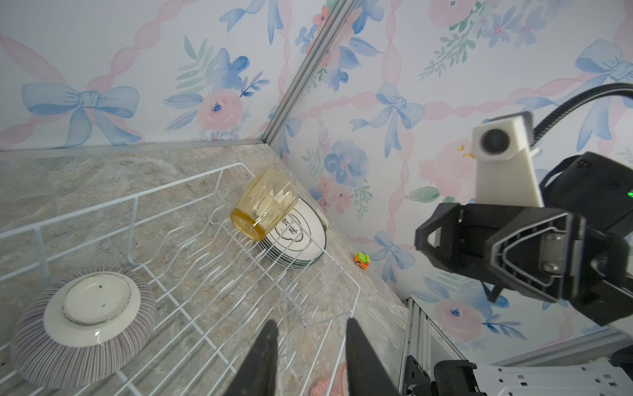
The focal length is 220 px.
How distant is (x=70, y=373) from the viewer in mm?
201

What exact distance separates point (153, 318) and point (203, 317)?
84mm

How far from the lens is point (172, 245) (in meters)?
0.376

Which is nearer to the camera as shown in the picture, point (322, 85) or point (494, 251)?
point (494, 251)

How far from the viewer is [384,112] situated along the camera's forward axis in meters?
0.643

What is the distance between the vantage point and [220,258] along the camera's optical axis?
1.360 ft

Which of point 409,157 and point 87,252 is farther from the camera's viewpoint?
point 409,157

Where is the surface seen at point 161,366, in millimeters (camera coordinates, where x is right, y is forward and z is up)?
(-187, 277, -190)

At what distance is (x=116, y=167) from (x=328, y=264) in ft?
1.599

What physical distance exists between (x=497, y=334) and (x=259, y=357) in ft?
2.850

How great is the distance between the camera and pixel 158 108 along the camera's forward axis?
1.513 ft

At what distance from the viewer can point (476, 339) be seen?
68.4 centimetres

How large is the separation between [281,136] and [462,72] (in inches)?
22.09

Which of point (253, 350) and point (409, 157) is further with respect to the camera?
point (409, 157)

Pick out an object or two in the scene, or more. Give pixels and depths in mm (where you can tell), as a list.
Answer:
- dish rack (212, 274): 386 mm
- tabletop (86, 178): 358 mm
- toy truck (362, 261): 666 mm
- overturned ribbed bowl (81, 326): 204 mm
- yellow tumbler (264, 204)

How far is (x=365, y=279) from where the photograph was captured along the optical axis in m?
0.653

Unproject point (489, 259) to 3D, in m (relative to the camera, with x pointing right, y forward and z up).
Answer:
(0.118, 0.148, -0.035)

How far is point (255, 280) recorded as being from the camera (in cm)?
43.0
